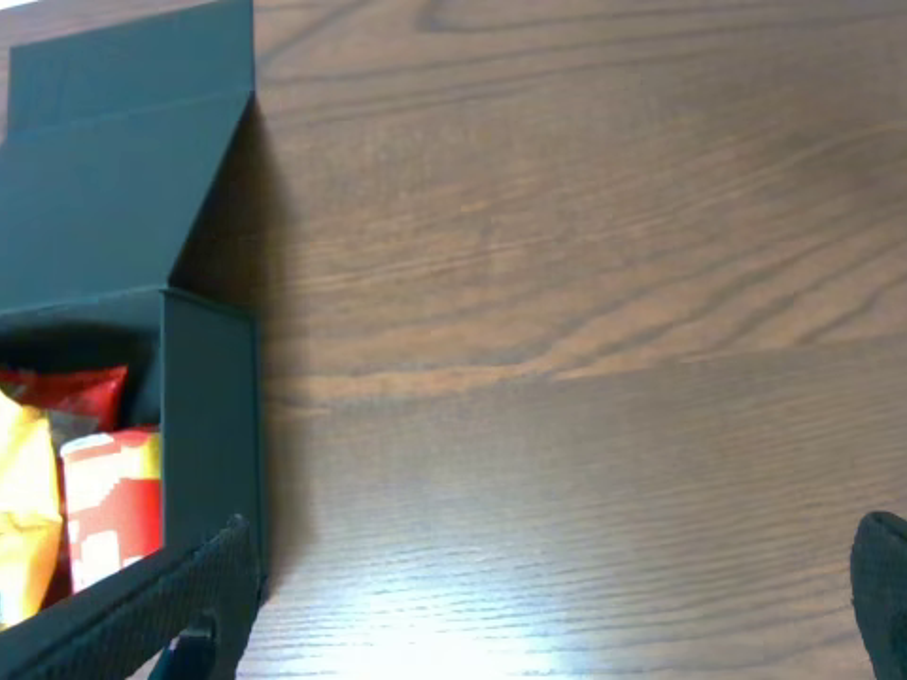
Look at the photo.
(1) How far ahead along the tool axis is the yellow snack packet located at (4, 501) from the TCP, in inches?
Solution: around 7.5 inches
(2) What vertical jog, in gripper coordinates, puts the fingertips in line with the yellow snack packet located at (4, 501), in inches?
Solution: 5.9 inches down
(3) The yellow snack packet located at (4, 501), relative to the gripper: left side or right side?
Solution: left
